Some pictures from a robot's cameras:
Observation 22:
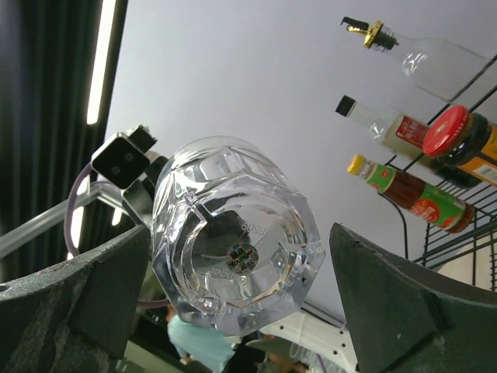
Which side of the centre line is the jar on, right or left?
right
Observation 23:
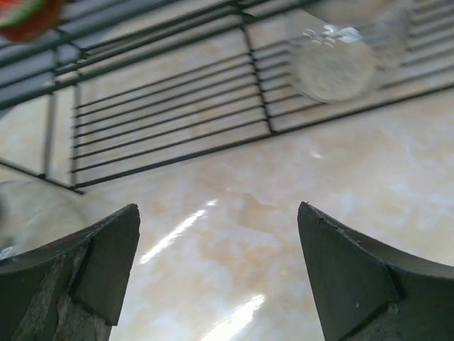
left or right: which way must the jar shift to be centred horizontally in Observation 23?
left
